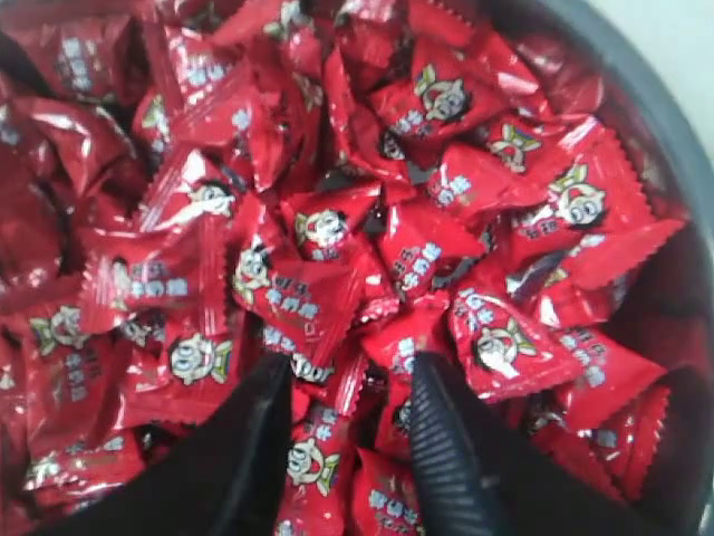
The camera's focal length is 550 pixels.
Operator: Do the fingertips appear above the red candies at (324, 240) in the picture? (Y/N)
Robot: N
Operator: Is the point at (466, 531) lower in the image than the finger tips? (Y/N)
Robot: Y
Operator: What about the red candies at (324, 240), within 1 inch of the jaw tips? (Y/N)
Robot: N
